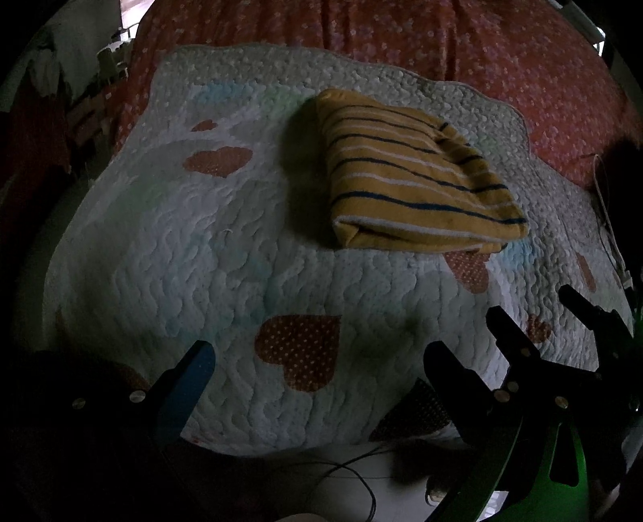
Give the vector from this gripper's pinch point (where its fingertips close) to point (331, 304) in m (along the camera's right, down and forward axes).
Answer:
(0.008, -0.011, 0.039)

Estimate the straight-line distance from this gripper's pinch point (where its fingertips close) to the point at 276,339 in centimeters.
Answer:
4.3

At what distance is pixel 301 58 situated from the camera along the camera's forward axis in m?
0.311

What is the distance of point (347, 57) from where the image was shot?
1.022ft

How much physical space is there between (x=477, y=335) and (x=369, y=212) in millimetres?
131

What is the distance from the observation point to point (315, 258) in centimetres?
18.3

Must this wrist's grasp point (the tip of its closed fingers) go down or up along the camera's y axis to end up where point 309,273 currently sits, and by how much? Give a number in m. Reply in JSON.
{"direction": "up", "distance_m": 0.032}

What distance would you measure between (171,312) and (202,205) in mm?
102

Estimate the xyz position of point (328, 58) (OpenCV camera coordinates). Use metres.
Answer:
(0.014, -0.367, 0.311)

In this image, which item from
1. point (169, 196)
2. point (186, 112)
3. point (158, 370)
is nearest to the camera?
point (158, 370)

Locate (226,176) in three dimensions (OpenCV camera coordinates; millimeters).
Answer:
(-98, -97, 233)

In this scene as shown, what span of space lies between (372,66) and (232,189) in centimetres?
34.9

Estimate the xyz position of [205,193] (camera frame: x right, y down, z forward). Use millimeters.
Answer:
(-112, -74, 213)

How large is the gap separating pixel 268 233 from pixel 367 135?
0.123 metres

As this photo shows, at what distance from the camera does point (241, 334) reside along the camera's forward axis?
160 millimetres

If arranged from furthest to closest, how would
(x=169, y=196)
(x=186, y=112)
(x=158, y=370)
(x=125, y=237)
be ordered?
(x=186, y=112) → (x=169, y=196) → (x=125, y=237) → (x=158, y=370)

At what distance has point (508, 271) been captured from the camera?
0.712ft

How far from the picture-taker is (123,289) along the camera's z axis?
0.514ft

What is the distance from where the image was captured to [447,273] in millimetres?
187

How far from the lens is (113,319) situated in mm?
146

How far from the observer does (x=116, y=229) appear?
18.3cm

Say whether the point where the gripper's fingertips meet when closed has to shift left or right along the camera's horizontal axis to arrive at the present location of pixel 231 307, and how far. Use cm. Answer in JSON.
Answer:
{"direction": "left", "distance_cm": 6.2}

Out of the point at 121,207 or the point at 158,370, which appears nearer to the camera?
the point at 158,370

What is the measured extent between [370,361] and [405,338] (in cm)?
3.0

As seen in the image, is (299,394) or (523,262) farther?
(523,262)

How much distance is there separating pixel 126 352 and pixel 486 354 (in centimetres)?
28.6
